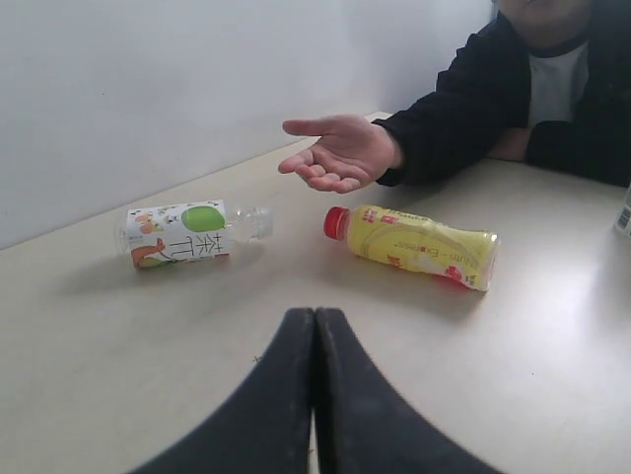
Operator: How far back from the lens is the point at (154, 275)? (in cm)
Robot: 57.6 centimeters.
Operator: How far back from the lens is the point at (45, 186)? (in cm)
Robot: 65.1 centimeters.
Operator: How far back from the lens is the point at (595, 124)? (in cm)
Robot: 76.7 centimeters.
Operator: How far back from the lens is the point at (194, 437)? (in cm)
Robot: 6.6 centimeters.
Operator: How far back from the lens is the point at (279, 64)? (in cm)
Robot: 86.0 centimeters.
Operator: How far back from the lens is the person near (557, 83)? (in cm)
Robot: 84.4 centimeters.
